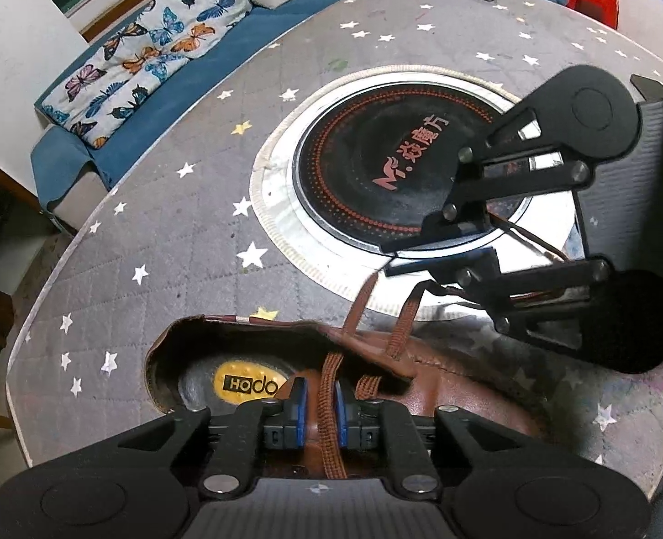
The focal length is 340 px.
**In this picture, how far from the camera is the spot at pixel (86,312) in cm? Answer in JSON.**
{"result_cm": 32.6}

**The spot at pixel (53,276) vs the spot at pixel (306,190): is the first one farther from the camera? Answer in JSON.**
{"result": true}

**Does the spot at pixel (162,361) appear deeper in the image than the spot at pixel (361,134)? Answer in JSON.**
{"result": false}

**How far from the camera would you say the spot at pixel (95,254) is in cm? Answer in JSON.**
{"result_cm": 36.4}

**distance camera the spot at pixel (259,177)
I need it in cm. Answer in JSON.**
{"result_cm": 33.6}

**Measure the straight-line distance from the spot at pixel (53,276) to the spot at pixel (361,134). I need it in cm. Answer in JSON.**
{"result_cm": 47.0}

